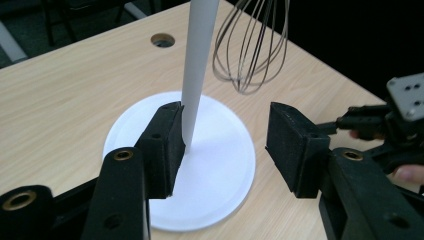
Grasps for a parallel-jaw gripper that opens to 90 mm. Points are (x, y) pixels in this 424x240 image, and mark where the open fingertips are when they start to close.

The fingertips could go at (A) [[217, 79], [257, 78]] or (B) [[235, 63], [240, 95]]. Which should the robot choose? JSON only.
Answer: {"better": "A", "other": "slips"}

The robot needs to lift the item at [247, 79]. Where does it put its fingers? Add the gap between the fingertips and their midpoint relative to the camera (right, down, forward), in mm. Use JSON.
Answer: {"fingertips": [[217, 77], [254, 74]], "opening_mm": 78, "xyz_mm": [50, -85, 418]}

